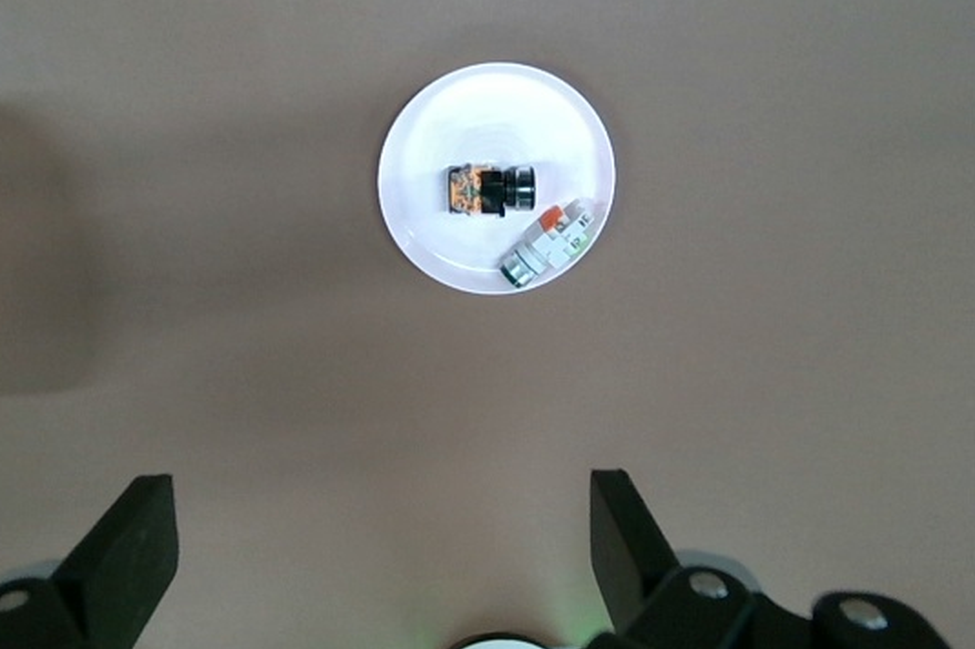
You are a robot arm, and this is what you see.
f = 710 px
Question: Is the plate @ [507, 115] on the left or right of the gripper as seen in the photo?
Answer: Right

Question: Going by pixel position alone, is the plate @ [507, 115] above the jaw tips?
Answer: Yes

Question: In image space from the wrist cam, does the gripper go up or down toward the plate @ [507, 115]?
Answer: Up

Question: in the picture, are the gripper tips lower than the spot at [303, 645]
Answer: No

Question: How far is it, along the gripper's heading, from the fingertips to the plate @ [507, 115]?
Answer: 397 mm

